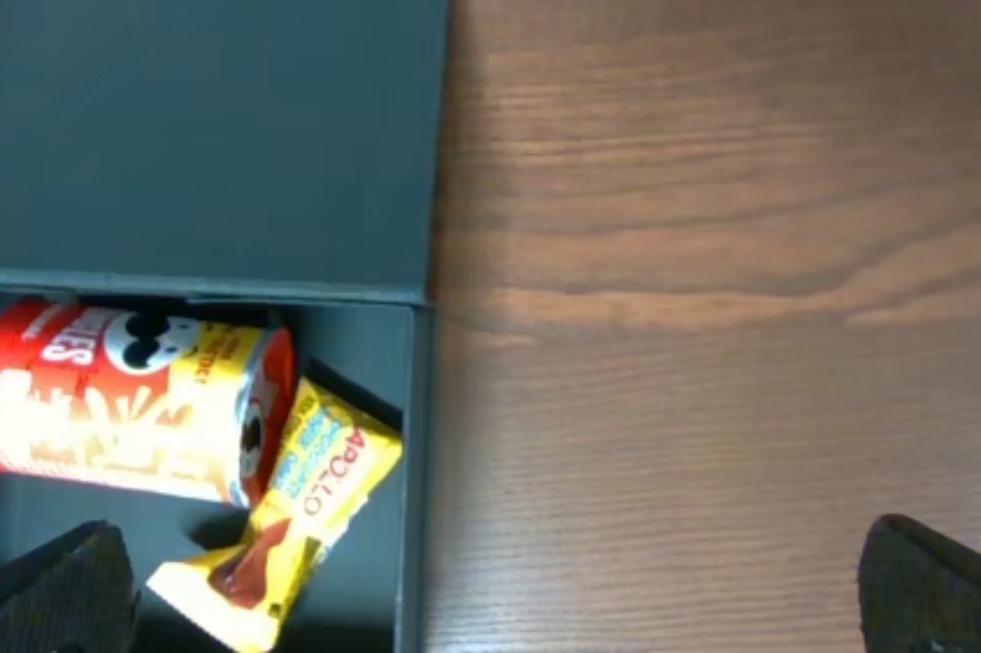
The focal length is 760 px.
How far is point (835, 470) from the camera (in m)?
0.332
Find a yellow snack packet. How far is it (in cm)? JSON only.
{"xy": [228, 586], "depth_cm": 30.0}
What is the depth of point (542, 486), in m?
0.331
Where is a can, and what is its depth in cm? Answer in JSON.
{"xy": [122, 398], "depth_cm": 26.1}
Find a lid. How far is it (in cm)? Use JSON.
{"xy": [168, 128], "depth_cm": 27.9}
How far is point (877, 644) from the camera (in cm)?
8.9
